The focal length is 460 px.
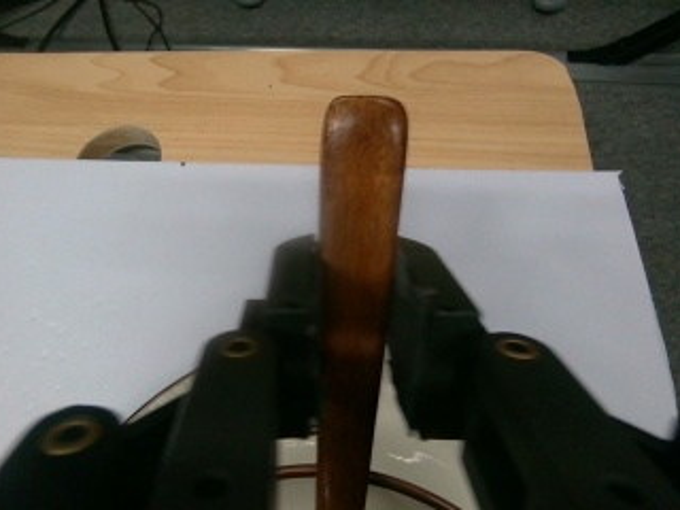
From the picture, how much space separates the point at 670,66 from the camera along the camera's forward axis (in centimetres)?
114.6

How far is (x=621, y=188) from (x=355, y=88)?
0.473 ft

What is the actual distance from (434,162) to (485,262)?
2.80 inches

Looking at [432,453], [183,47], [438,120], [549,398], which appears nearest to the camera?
[549,398]

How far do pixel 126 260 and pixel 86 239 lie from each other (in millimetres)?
24

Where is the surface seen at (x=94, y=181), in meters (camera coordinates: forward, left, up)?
(0.219, 0.121, 0.036)

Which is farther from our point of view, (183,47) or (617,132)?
(183,47)

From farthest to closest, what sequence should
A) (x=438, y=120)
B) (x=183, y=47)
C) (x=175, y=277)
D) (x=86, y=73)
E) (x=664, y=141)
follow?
(x=183, y=47) > (x=664, y=141) > (x=86, y=73) > (x=438, y=120) > (x=175, y=277)

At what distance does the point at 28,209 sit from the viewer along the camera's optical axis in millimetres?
212

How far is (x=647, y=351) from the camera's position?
0.593 feet

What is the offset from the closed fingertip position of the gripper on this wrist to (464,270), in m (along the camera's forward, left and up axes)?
(0.083, -0.051, 0.002)

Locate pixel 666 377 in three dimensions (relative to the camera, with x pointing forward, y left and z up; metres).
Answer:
(0.176, -0.118, -0.045)

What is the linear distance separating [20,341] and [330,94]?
201mm

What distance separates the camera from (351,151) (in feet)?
0.254

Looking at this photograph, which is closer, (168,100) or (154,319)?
(154,319)

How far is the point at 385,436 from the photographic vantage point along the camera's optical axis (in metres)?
0.172

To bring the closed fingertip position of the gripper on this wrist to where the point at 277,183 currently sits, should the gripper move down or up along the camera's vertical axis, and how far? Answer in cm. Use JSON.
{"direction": "up", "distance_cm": 4.2}

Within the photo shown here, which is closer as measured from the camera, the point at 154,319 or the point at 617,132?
the point at 154,319

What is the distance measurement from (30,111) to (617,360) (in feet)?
1.091

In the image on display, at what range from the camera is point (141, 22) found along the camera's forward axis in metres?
1.240

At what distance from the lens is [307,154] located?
0.822 ft

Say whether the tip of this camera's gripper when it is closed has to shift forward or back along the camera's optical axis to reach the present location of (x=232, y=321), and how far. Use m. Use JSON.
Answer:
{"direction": "forward", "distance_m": 0.074}

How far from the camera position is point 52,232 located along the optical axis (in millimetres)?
206

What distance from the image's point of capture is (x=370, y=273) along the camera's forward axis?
8.5 centimetres

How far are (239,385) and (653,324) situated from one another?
18.2 centimetres

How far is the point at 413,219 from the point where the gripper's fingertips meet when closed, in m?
0.102

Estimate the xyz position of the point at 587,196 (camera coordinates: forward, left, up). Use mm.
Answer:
(212, -109, 26)
